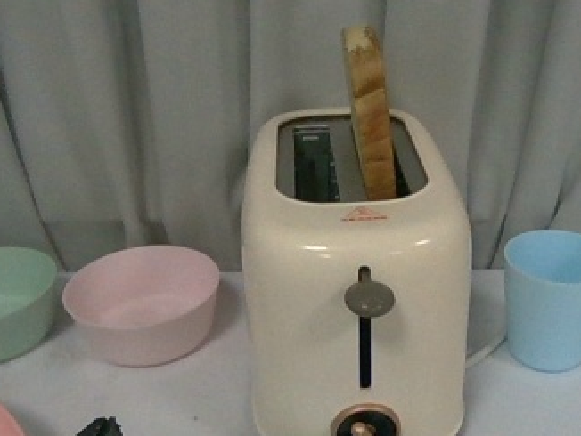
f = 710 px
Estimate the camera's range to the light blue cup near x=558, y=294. ~0.456 m
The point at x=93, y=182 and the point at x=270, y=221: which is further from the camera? The point at x=93, y=182
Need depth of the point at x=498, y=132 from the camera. ~0.541 m
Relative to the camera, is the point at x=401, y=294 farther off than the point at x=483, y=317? No
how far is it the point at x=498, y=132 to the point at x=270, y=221 ~0.244 m
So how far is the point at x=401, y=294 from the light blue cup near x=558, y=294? ~0.154 m
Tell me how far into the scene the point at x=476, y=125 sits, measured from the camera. ~0.536 m
